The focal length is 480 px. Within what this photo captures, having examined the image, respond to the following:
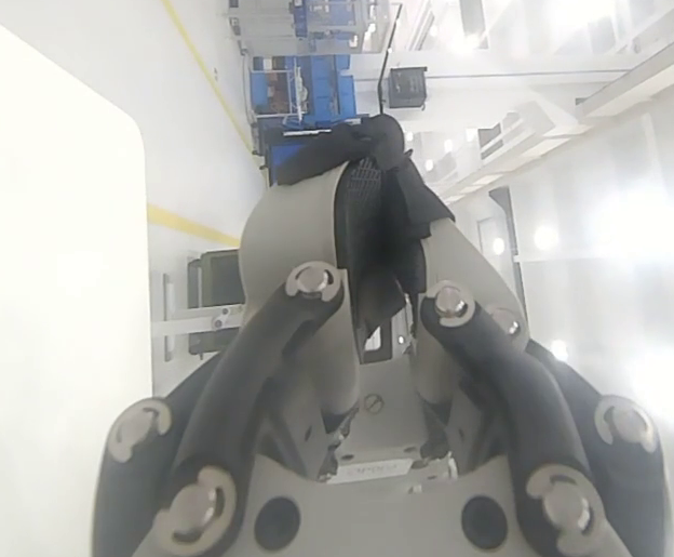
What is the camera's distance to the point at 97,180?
23.14 inches

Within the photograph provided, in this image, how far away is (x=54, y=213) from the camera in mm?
500

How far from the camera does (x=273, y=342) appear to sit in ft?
0.295

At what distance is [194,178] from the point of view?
3.529m

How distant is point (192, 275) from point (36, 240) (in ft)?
9.618

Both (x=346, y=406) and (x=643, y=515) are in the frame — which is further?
(x=346, y=406)

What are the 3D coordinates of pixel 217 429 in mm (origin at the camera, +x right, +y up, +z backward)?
(-16, -19, -75)

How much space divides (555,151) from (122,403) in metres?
6.138

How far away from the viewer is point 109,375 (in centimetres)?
62.7

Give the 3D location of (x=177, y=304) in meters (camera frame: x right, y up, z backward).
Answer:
(-0.928, -0.099, -3.129)

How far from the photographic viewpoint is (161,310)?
9.364 ft

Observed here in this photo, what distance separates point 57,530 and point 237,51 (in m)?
5.546

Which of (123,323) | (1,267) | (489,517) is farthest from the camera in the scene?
(123,323)

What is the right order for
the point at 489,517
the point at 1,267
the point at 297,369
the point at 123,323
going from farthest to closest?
the point at 123,323 > the point at 1,267 > the point at 297,369 > the point at 489,517

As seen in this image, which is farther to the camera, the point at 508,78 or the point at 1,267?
the point at 508,78

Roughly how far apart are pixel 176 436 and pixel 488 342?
51mm

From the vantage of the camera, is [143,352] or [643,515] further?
[143,352]

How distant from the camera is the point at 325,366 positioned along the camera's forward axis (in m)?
0.101

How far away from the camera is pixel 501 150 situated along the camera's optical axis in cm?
581.6

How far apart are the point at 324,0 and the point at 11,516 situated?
555.0 centimetres

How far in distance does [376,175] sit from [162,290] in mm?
2891

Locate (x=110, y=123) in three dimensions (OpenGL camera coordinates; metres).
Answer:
(-0.281, 0.202, -0.617)

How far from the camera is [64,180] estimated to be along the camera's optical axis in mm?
516
